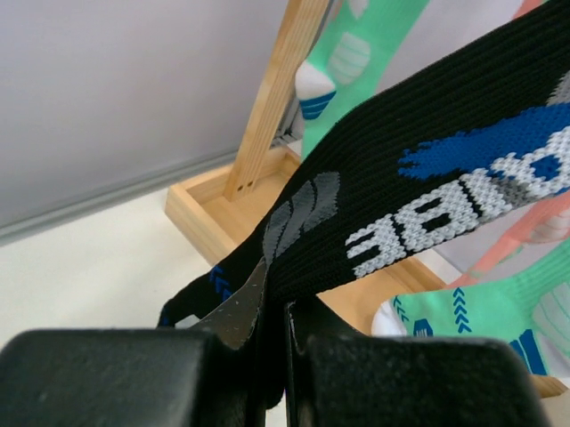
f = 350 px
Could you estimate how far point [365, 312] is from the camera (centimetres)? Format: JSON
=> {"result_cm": 47.7}
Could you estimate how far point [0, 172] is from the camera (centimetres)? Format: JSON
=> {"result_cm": 39.3}
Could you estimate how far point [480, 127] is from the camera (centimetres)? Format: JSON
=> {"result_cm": 9.4}
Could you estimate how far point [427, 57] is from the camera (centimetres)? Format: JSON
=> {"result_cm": 55.5}
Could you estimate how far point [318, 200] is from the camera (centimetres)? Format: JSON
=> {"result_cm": 12.4}
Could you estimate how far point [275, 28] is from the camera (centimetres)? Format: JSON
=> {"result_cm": 56.0}
